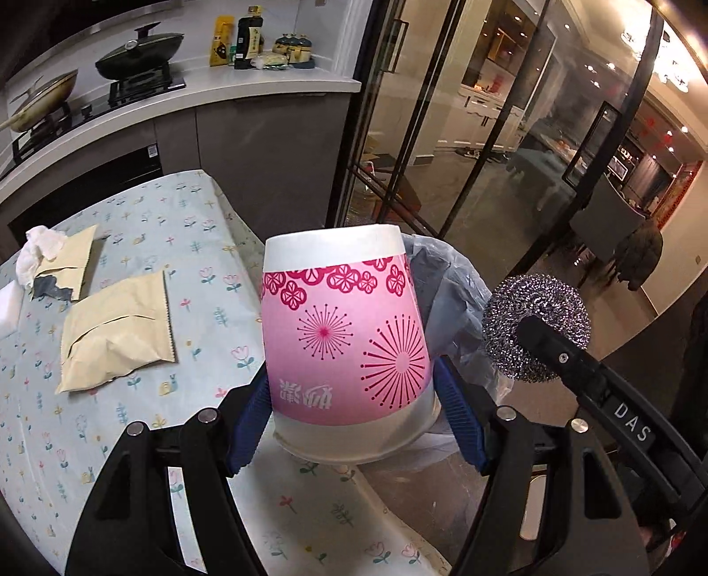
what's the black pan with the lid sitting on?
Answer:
it's sitting on the stove burner at the back of the counter.
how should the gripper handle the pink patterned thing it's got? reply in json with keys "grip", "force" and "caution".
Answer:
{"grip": "hold it from both sides around the middle", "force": "light", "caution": "squeezing too hard could crush the thin walls"}
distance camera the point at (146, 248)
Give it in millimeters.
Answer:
250 mm
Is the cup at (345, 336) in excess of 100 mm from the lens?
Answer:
no
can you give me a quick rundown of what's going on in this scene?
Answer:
a black gripper is holding an upside-down pink and white paper cup in a kitchen, with a steel wool scrubber held by another black arm on the right. below is a table with a pale floral cloth and some tan paper packets, and behind it there's a counter with a stove and pans. glass doors on the right look out to another room.
